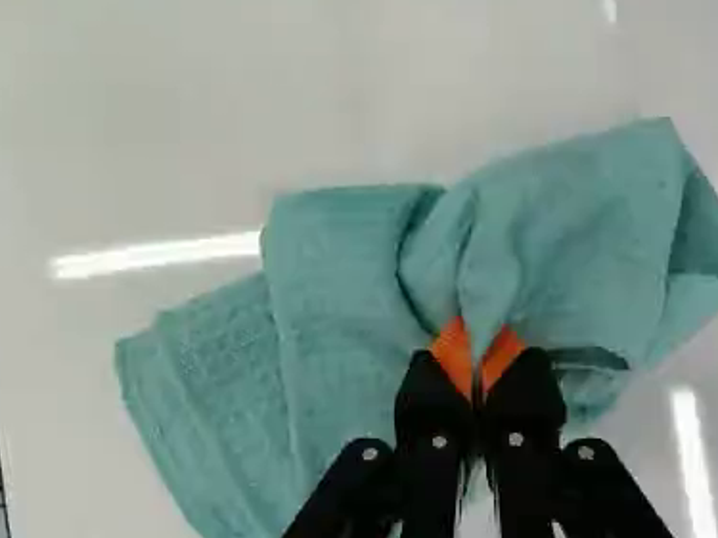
### How far is the spot at pixel (108, 60) away from the towel seen at (345, 282)? In metres, please. Just the number.
0.169

### How far is the spot at pixel (673, 412) away from the spot at pixel (404, 460)? In metres, please. Just the number.
0.150

### How far is the spot at pixel (272, 456) away from the spot at pixel (173, 525)? In metres, please. Just the number.
0.066

### How far is the spot at pixel (203, 67) away from the spot at pixel (305, 267)? In metres, please. Just the number.
0.118

### How far from the camera would you say the spot at pixel (173, 525) is? In metres, please. Just the number.
0.237

### Estimate how far from the lens the towel seen at (345, 282) is. In metres, please. Just the number.
0.196

### Camera-to-spot at pixel (673, 412) range? In metres, please. Just the number.
0.190

